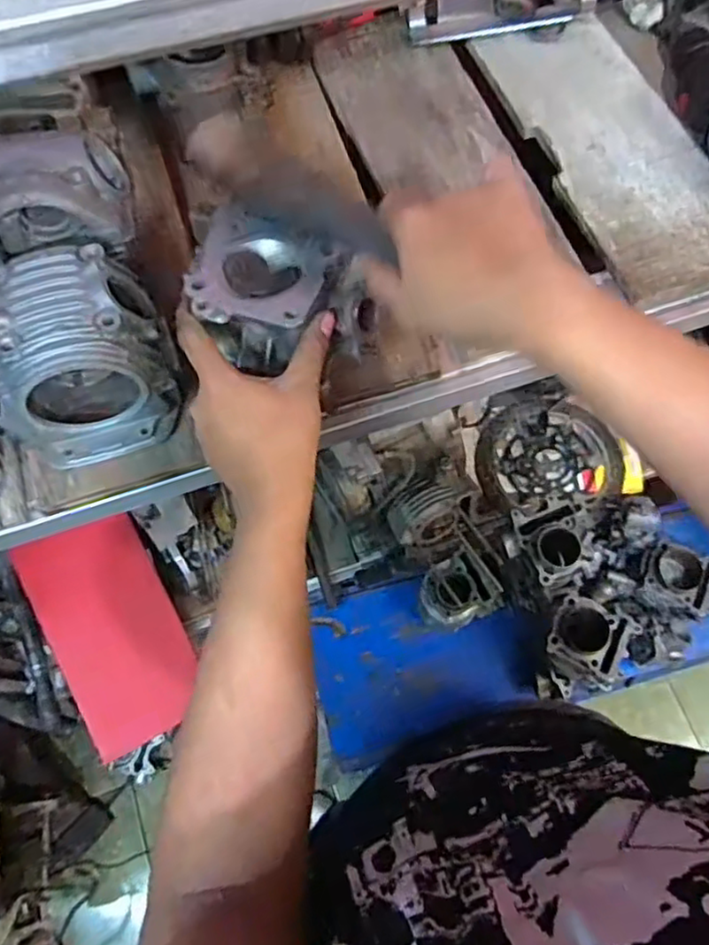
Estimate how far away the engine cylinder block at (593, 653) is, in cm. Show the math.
Edges: (603, 604), (566, 699)
Actual size ≈ 15.2 cm
Apparent size = √((603 − 566)² + (699 − 604)²) = 102 px
Focal length ≈ 660 px
Distance = focal length × actual size ÷ apparent size = 660 × 15.2 ÷ 102 = 98.4 cm
